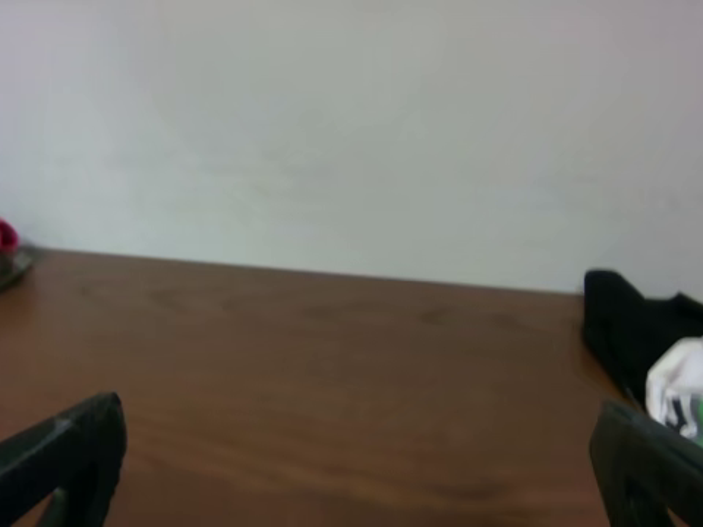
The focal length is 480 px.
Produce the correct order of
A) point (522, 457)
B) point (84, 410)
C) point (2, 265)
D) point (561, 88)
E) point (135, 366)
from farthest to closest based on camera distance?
point (2, 265)
point (561, 88)
point (135, 366)
point (522, 457)
point (84, 410)

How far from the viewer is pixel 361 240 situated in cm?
63.7

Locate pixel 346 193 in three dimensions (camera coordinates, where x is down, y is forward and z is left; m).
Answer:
(-0.090, 0.614, 0.006)

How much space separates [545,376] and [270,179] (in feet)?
1.326

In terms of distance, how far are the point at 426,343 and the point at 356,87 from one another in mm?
306

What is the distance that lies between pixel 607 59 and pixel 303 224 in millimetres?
403

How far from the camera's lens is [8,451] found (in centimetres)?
6.8

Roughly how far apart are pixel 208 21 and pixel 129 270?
34.5cm

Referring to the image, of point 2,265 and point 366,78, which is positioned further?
point 2,265

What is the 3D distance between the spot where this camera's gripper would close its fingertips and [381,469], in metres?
0.295

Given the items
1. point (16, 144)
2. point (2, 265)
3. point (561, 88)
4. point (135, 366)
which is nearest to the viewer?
point (135, 366)

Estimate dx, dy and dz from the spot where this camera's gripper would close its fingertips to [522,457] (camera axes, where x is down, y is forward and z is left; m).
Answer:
(0.119, 0.278, -0.134)

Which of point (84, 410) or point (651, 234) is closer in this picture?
point (84, 410)

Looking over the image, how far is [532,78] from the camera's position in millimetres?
519

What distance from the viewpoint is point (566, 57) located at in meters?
0.505

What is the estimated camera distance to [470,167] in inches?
22.50

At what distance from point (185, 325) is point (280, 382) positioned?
0.157 metres

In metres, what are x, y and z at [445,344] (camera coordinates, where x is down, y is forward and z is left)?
(0.088, 0.514, -0.102)

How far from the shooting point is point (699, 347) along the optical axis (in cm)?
38.1

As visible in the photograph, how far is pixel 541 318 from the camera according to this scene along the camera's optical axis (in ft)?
1.846

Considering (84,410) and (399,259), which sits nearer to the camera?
(84,410)

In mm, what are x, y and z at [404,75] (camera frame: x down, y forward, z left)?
(-216, 542, -61)

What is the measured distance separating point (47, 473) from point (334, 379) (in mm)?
395

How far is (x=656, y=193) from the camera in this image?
54.5cm

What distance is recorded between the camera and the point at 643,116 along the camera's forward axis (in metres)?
0.514

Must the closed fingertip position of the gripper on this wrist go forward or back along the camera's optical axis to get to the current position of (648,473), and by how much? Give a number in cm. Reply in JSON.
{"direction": "back", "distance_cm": 1.7}

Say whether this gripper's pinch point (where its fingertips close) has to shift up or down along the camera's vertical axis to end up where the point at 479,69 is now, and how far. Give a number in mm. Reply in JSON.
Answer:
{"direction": "up", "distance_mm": 251}
